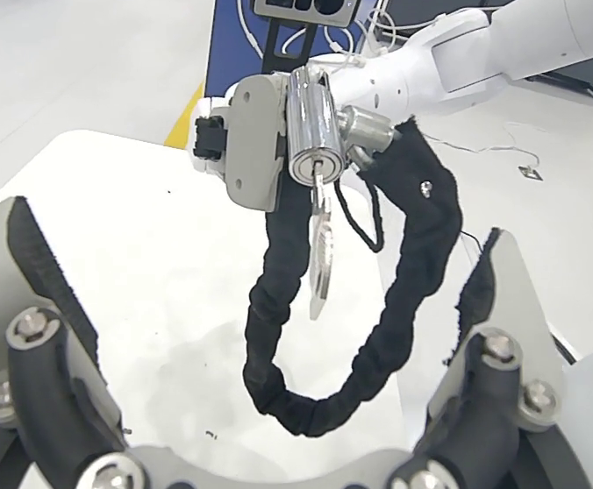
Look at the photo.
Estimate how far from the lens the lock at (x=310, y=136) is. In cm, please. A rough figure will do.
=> It's 14 centimetres away.
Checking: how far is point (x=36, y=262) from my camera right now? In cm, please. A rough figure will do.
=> Maybe 8 centimetres.
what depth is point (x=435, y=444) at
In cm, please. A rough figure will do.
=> Estimated at 8 centimetres.
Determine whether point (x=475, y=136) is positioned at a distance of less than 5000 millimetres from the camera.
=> Yes
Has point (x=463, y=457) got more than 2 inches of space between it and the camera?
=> Yes
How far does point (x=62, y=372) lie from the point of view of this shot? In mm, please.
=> Maybe 71 millimetres.
